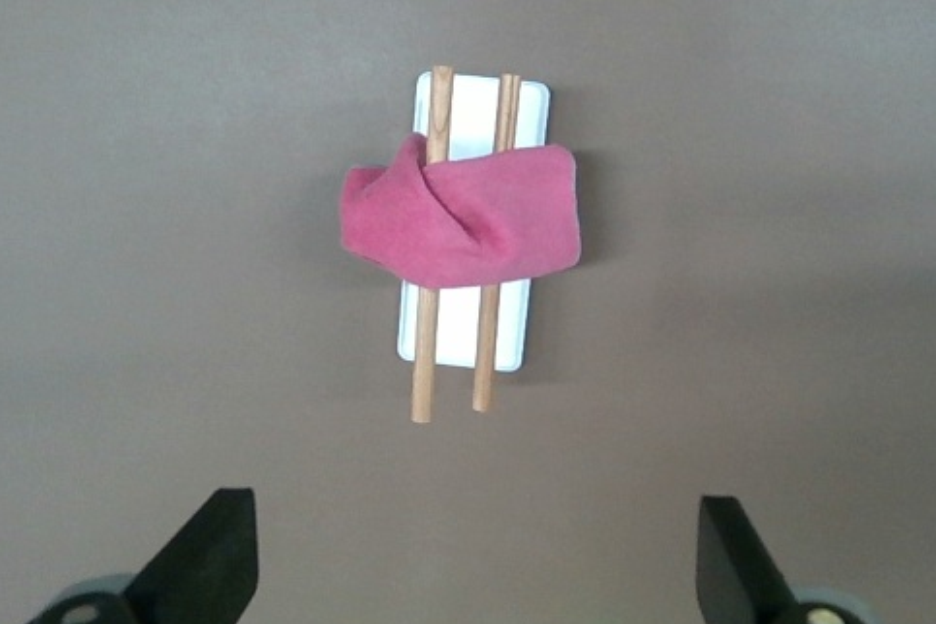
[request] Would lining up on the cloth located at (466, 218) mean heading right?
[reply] no
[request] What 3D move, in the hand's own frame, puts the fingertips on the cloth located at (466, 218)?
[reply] left: 2.8 cm; up: 5.7 cm; forward: 32.5 cm
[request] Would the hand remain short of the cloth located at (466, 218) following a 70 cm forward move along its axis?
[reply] no
